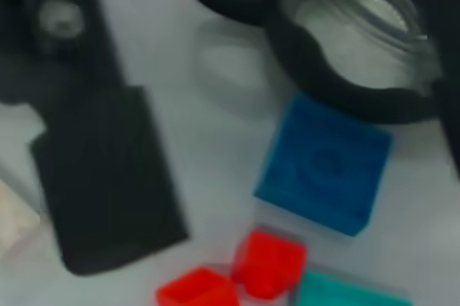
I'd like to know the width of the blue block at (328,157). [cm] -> about 3.2 cm
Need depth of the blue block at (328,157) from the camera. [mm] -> about 245 mm
